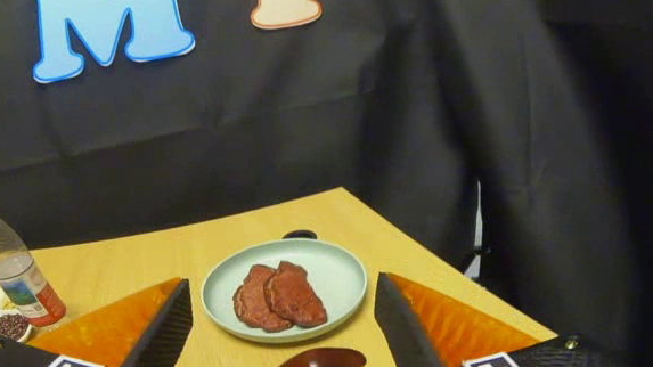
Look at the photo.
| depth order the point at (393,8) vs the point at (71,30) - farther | point at (393,8) |
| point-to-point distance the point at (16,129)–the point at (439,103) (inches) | 34.2 |
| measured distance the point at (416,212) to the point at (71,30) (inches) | 32.4 |
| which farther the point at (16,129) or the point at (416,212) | point at (416,212) |
